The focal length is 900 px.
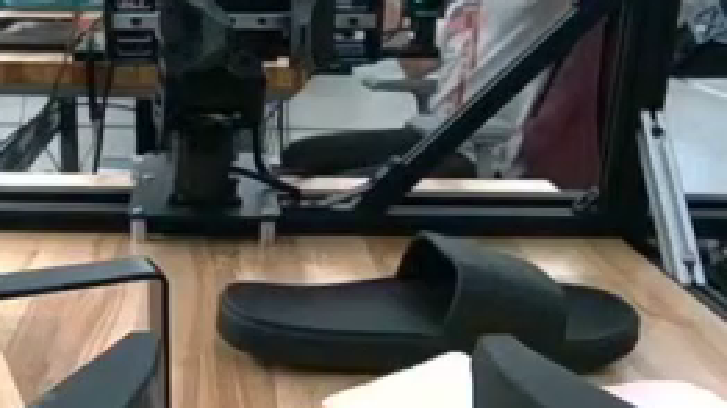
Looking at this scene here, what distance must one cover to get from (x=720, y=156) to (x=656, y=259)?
3.696m

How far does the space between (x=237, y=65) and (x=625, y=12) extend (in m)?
0.322

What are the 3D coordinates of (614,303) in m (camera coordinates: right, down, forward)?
(0.162, 0.066, 0.612)

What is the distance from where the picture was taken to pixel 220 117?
743 millimetres

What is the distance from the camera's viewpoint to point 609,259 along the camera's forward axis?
76.7 centimetres

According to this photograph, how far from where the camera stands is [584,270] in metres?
0.734

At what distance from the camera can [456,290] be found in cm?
57.9

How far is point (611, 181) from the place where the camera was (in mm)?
808

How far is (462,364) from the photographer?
0.425 metres

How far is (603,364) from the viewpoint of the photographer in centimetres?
57.1

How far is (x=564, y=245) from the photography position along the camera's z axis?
791mm

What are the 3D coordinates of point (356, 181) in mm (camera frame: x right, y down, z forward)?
(-9, -20, 833)

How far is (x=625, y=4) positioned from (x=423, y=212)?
0.774 ft

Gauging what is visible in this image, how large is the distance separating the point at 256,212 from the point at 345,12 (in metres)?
0.210

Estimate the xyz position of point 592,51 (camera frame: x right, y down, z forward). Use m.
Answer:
(0.198, -0.134, 0.825)

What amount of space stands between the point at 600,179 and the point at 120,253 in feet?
1.383

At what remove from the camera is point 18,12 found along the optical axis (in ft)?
6.892
